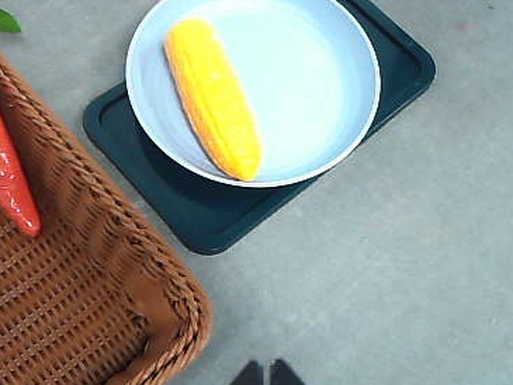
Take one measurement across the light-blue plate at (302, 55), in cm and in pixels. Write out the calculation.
Real size ≈ 20.5 cm
Opposite edges: (125, 79), (380, 79)
Apparent size = 380 − 125 = 255 px
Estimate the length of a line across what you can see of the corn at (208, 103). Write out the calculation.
Real size ≈ 4.9 cm
Opposite edges: (185, 113), (242, 89)
Apparent size = √((242 − 185)² + (113 − 89)²) = 62 px
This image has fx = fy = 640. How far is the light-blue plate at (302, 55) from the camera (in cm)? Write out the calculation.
Distance = focal length × real size ÷ apparent size = 640 × 20.5 ÷ 255 = 51.5 cm
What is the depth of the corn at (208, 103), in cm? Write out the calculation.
Distance = focal length × real size ÷ apparent size = 640 × 4.9 ÷ 62 = 50.6 cm
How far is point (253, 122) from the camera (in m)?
0.497
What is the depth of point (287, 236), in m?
0.490
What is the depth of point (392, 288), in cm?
47.8
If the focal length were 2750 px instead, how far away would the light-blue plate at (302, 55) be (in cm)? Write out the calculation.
Distance = focal length × real size ÷ apparent size = 2750 × 20.5 ÷ 255 = 221.1 cm
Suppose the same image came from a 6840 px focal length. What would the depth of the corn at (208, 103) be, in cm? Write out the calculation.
Distance = focal length × real size ÷ apparent size = 6840 × 4.9 ÷ 62 = 540.6 cm
